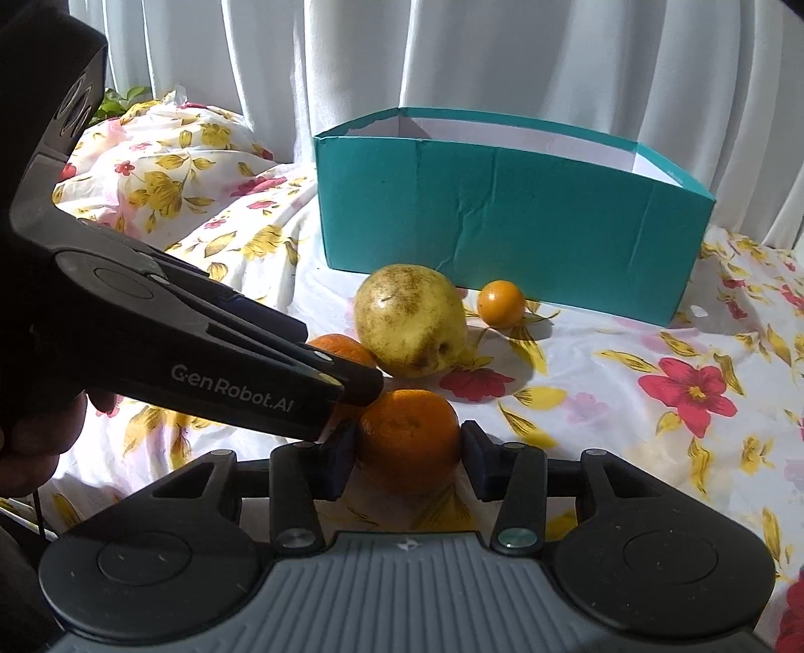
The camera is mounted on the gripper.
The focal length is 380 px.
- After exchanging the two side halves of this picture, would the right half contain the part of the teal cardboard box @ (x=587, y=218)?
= no
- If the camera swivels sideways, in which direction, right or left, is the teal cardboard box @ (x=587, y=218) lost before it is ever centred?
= left
